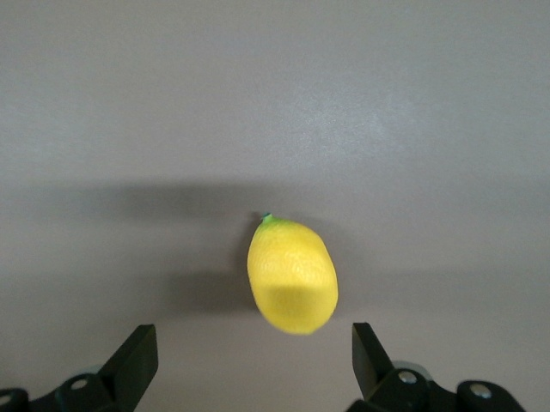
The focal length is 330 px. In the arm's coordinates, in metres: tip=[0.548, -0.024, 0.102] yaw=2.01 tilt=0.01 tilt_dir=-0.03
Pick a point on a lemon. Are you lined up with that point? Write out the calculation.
Lemon: at (290, 268)
Going straight down, the gripper lands at: (260, 288)
Gap right in the image ~ 0.020 m
Gap up in the image ~ 0.014 m
Image right, in the arm's axes = (cos(yaw), sin(yaw)) = (cos(2.01), sin(2.01)) = (-0.425, 0.905)
Image up, in the arm's axes = (-sin(yaw), cos(yaw)) = (-0.905, -0.425)
Move = gap right * image right + gap up * image up = 0.020 * (-0.425, 0.905) + 0.014 * (-0.905, -0.425) = (-0.021, 0.012) m
Goal = tip + move = (0.548, -0.024) + (-0.021, 0.012) = (0.527, -0.012) m
Length of the move = sqrt((-0.021)**2 + 0.012**2) = 0.024 m
Lined up (within 0.02 m)? 0.024 >= 0.02, so no
